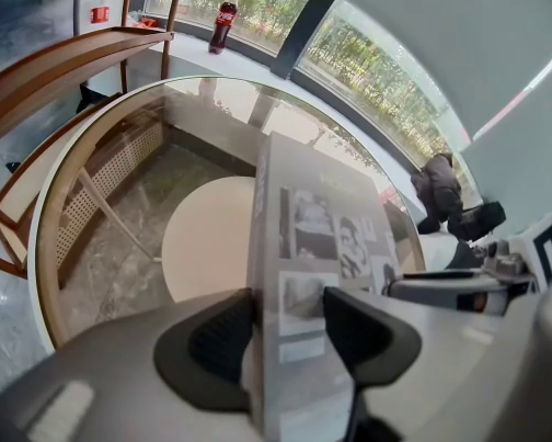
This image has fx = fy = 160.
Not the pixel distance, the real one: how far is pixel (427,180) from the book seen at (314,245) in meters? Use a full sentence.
The distance from pixel (427,180) to the book seen at (314,245) is 0.893 metres.
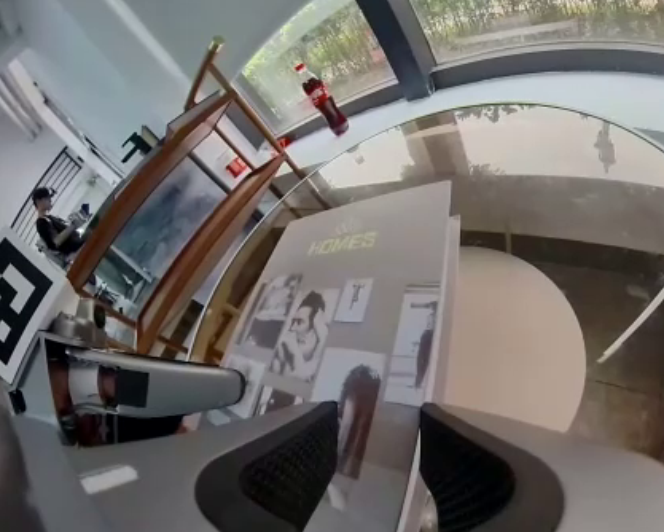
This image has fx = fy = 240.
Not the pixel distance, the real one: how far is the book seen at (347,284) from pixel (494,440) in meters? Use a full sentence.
The distance from the book seen at (347,284) to pixel (494,440) is 0.115 metres.
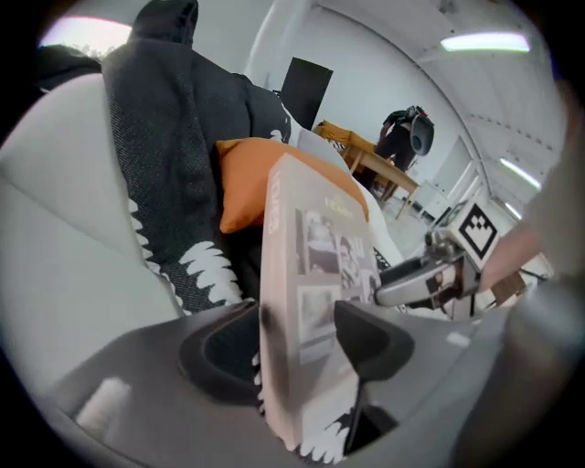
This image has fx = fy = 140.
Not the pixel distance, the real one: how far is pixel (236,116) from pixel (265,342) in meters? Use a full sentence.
The distance from pixel (236,116) to pixel (265,342) is 0.387 metres.
